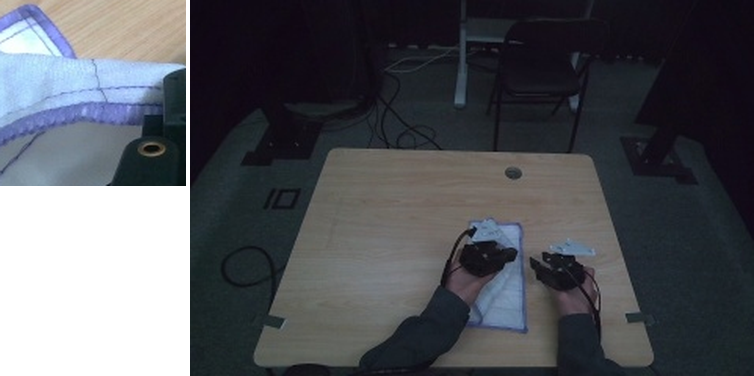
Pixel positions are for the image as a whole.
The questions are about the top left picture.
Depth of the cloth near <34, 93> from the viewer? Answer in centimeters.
The range from the camera to the cloth near <34, 93> is 13.0 cm.
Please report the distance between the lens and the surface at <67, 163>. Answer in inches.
Along the camera's viewing axis, the surface at <67, 163> is 6.2 in out.
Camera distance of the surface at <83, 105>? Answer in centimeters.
The camera sees the surface at <83, 105> at a depth of 11.5 cm.
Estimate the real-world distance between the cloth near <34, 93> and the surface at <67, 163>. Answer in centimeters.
Taking depth into account, the cloth near <34, 93> and the surface at <67, 163> are 4.3 cm apart.
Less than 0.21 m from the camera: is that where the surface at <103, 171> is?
Yes
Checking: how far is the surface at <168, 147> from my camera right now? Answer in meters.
The distance from the camera to the surface at <168, 147> is 0.071 m.
